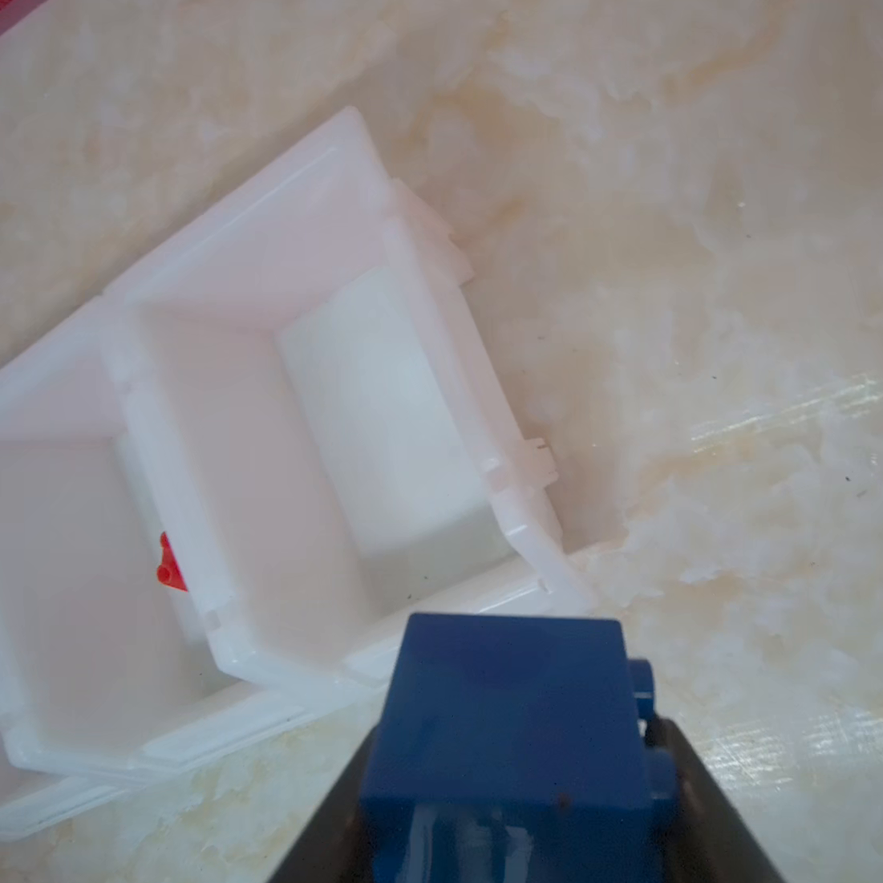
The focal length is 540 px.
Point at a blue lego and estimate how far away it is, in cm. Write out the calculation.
Position in the image: (520, 794)
Opposite edges: (369, 762), (676, 786)
Size in the image = sqrt((676 - 369)^2 + (786 - 762)^2) = 308 px
Real size ≈ 4.3 cm
Depth = focal length * real size / size in the image = 540 * 4.3 / 308 = 7.5 cm
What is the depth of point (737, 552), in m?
0.22
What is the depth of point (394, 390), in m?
0.26
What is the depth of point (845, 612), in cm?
21.5
